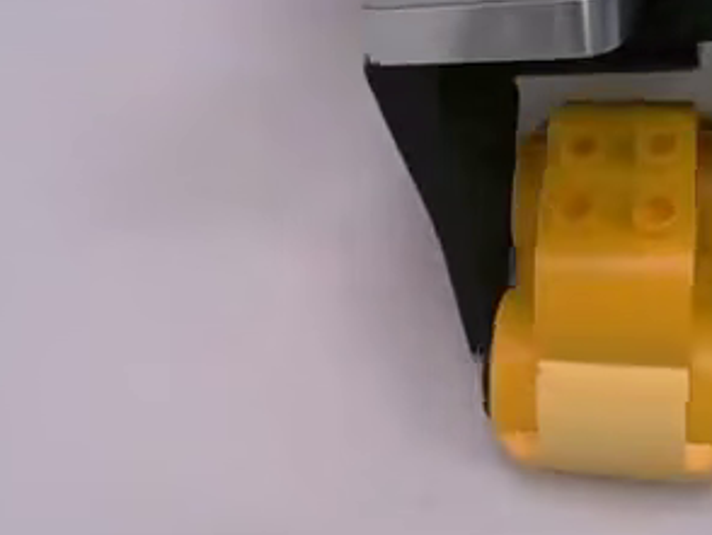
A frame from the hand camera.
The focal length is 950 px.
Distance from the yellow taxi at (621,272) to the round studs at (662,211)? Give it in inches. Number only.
0.6

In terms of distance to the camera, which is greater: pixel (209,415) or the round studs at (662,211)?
pixel (209,415)

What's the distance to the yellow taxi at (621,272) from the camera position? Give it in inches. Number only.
7.5

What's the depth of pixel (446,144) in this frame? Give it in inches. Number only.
8.1

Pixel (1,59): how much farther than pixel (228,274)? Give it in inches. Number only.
2.9

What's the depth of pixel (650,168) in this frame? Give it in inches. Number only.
7.7

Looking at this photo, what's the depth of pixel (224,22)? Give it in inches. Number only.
13.0

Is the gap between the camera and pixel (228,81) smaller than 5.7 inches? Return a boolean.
false

